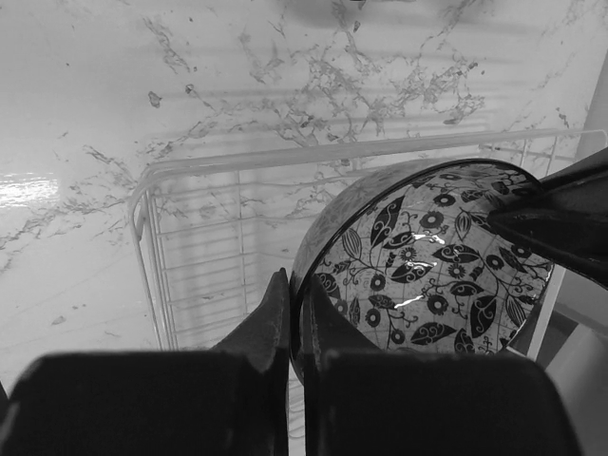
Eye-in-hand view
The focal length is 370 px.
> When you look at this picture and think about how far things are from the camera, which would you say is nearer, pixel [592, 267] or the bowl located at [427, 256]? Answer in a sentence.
The nearer to the camera, of pixel [592, 267] and the bowl located at [427, 256], is pixel [592, 267].
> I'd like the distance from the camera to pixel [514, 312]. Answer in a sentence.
From where the picture was taken, pixel [514, 312] is about 17 cm away.
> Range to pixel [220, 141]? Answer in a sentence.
From the lens, pixel [220, 141] is about 29 cm away.
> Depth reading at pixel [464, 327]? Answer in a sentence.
Along the camera's viewing axis, pixel [464, 327] is 18 cm out.
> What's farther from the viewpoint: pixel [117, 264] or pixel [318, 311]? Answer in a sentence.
For pixel [117, 264] versus pixel [318, 311], the deeper object is pixel [117, 264].
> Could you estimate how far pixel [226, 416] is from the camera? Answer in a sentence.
In this image, the depth of pixel [226, 416] is roughly 3 cm.
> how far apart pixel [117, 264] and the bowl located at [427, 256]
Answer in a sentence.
The distance of pixel [117, 264] from the bowl located at [427, 256] is about 23 cm.
